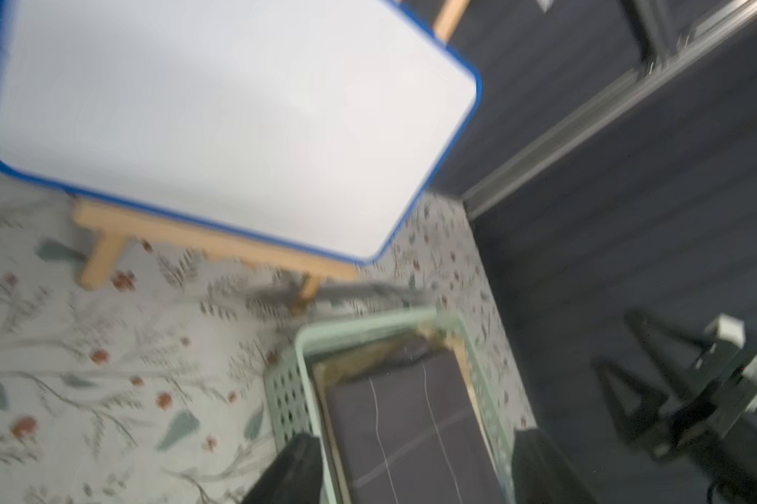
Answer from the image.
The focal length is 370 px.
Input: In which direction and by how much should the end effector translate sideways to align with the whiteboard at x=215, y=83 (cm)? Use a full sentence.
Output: Seen from the wrist camera, the whiteboard is offset from the fingertips by 13.3 cm to the left.
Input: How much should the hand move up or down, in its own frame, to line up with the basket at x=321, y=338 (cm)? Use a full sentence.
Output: For the arm to point straight at the basket at x=321, y=338, its up/down shift in the gripper's own frame is 13.7 cm down.
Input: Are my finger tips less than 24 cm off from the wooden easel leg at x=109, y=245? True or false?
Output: False
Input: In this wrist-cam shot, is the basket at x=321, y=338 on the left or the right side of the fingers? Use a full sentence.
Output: Measured against the claw, the basket at x=321, y=338 lies left.
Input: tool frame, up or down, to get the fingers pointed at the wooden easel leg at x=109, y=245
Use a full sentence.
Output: In gripper coordinates, the vertical direction toward the wooden easel leg at x=109, y=245 is down.
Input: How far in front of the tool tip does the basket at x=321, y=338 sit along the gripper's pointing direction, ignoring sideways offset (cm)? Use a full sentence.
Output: To be level with the basket at x=321, y=338, the gripper must still advance 19.9 cm.
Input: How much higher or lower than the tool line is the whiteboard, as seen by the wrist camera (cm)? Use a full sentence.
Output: Looking through the wrist camera, the vertical separation between the gripper's forward line and the whiteboard is 6.5 cm up.
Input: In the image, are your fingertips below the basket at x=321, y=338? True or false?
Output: True.
